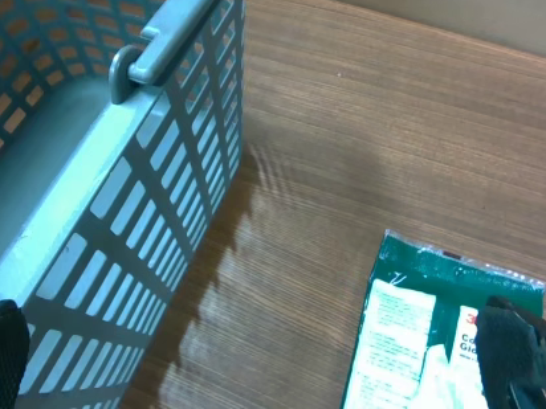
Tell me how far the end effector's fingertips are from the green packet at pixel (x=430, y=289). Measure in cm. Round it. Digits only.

31

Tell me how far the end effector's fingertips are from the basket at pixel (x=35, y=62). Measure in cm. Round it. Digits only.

42

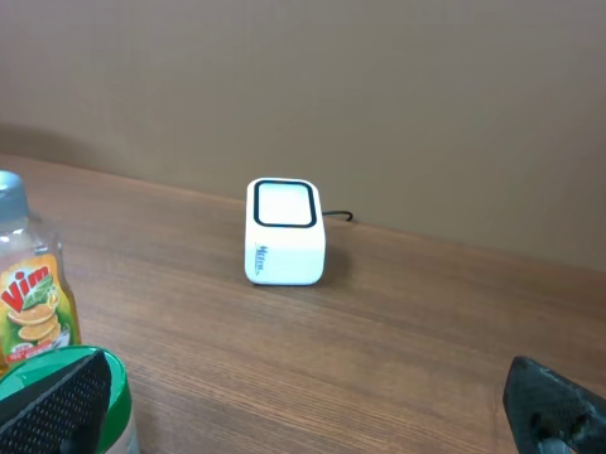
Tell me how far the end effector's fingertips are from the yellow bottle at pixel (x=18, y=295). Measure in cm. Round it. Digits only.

26

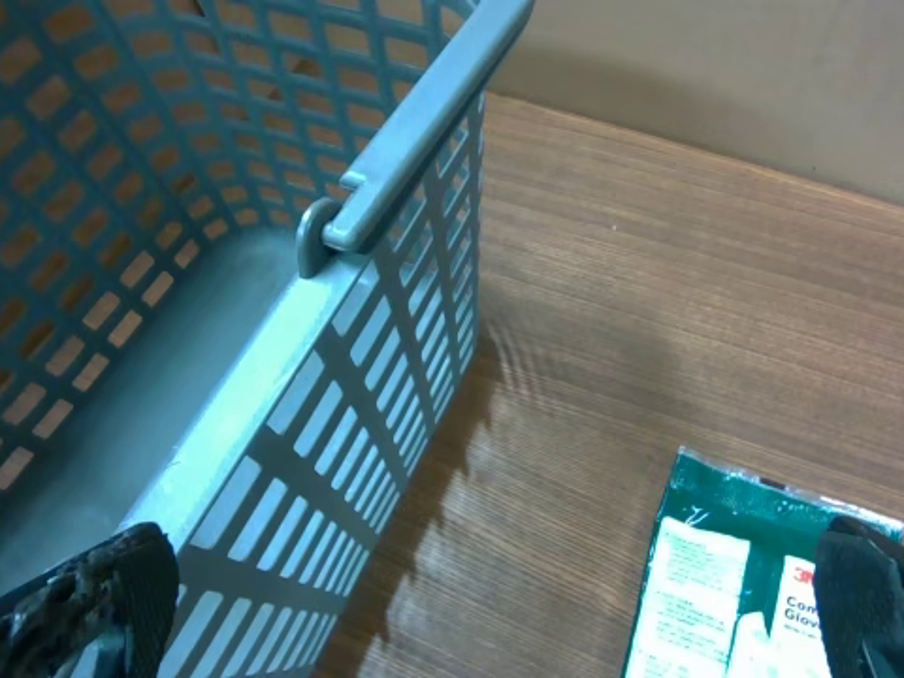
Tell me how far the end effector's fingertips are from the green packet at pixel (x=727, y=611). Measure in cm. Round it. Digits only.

31

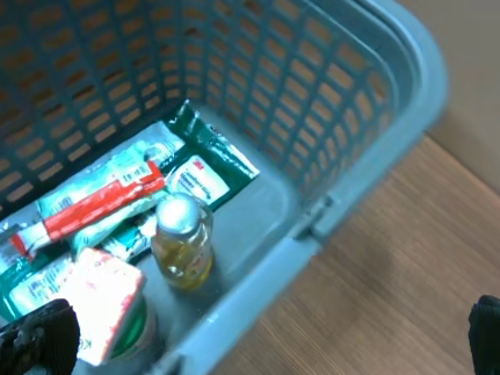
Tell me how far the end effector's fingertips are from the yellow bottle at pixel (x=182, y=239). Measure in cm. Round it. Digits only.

19

